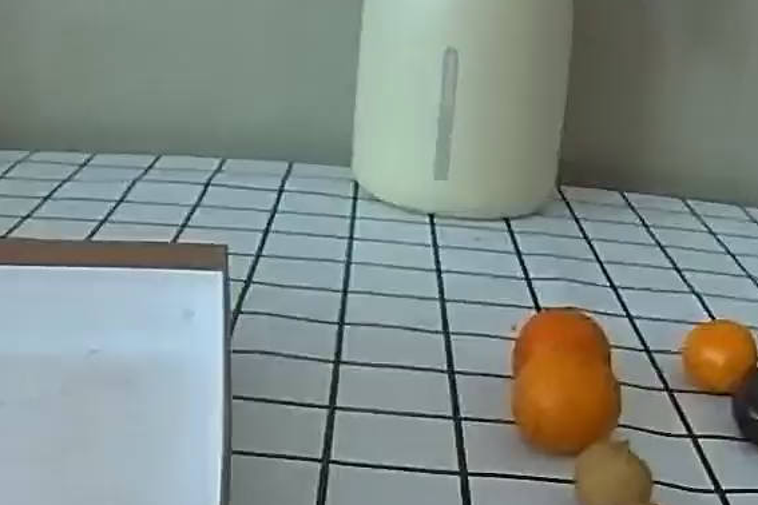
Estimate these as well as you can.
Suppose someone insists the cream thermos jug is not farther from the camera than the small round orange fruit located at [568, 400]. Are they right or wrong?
wrong

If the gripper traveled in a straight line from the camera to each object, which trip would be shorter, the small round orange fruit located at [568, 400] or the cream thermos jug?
the small round orange fruit

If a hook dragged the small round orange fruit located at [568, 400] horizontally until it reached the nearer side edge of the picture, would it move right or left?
right

